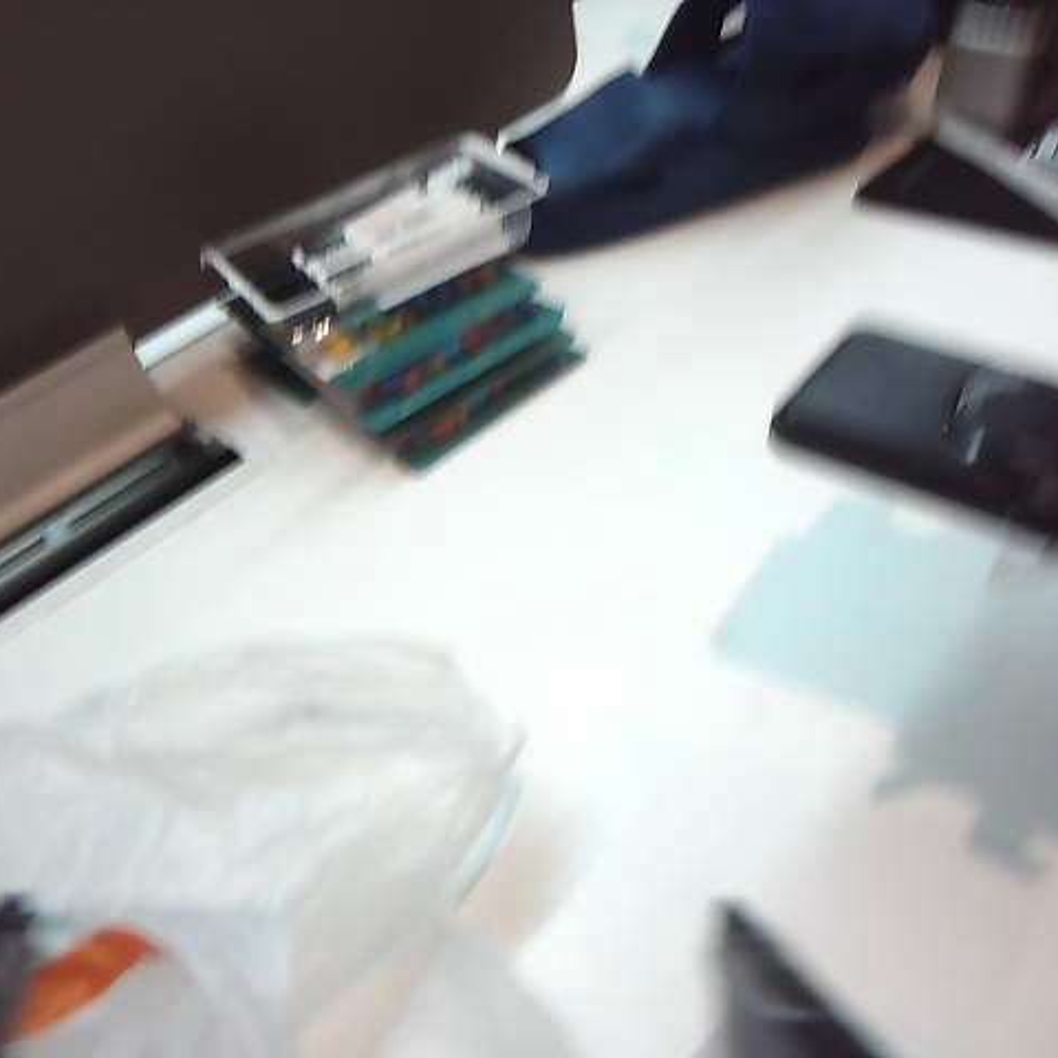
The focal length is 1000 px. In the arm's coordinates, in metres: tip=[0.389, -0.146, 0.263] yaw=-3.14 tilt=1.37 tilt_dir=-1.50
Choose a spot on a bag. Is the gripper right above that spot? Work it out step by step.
Bag: at (250, 818)
Where the gripper would land: below the picture
Gap right in the picture: about -0.133 m
Gap up in the picture: about 0.156 m
Picture right, in the arm's axes = (cos(yaw), sin(yaw)) = (cos(-3.14), sin(-3.14)) = (-1.000, -0.002)
Picture up, in the arm's axes = (-sin(yaw), cos(yaw)) = (0.002, -1.000)
Move = gap right * picture right + gap up * picture up = -0.133 * (-1.000, -0.002) + 0.156 * (0.002, -1.000) = (0.133, -0.156) m
Target = tip + move = (0.389, -0.146) + (0.133, -0.156) = (0.522, -0.302) m
Length of the move = sqrt(0.133^2 + (-0.156)^2) = 0.205 m
Lined up (within 0.02 m)? 0.205 >= 0.02, so no
